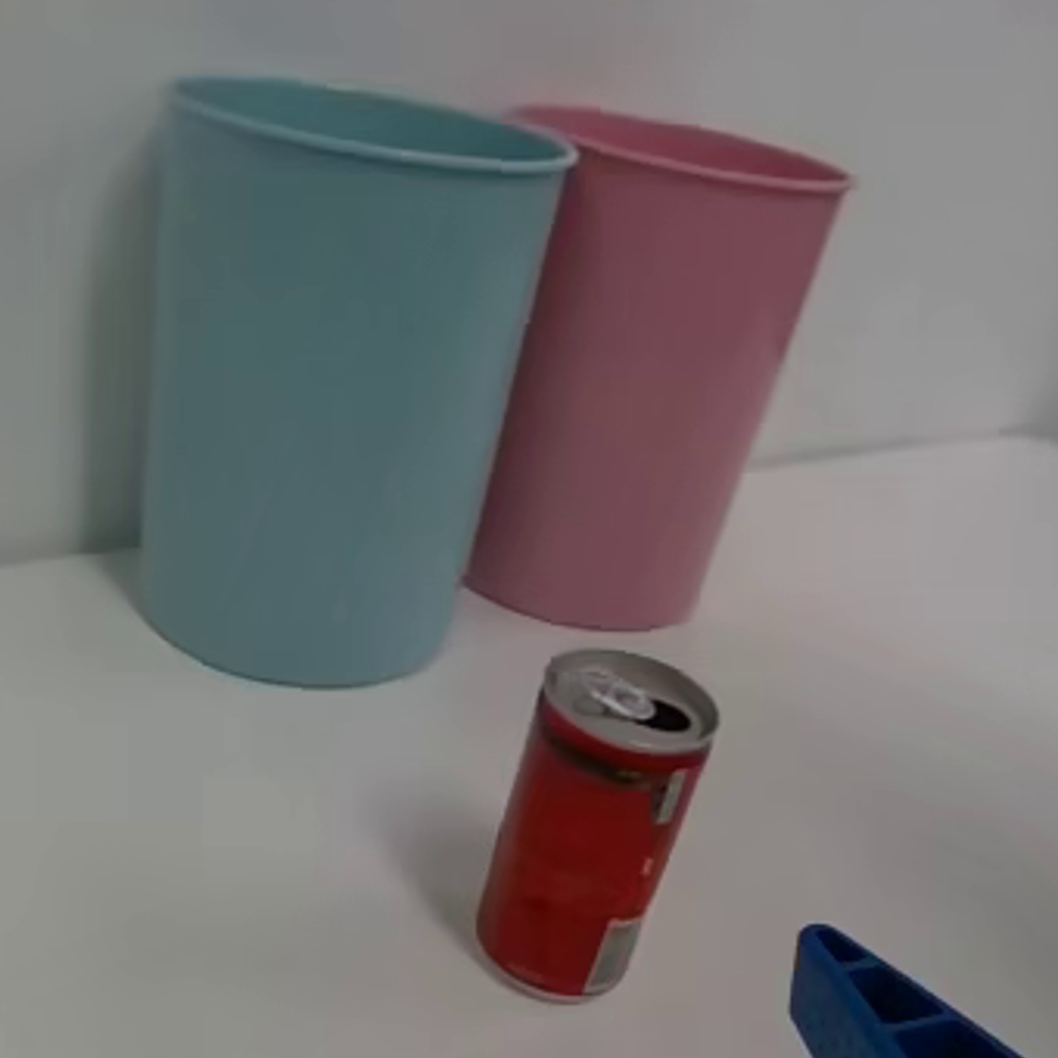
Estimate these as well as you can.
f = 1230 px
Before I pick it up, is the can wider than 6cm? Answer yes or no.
No
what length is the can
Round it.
11cm
